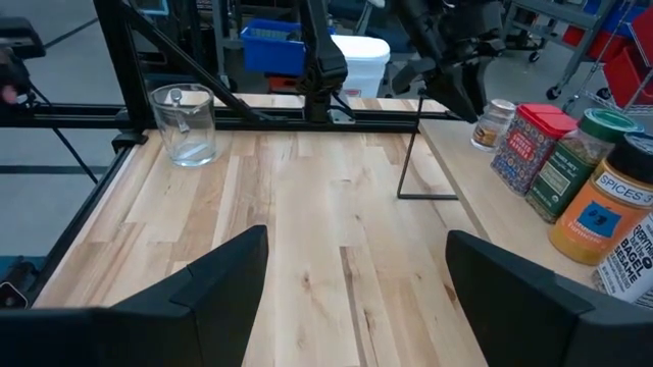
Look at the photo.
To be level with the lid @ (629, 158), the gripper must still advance 14cm.
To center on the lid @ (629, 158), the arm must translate right.
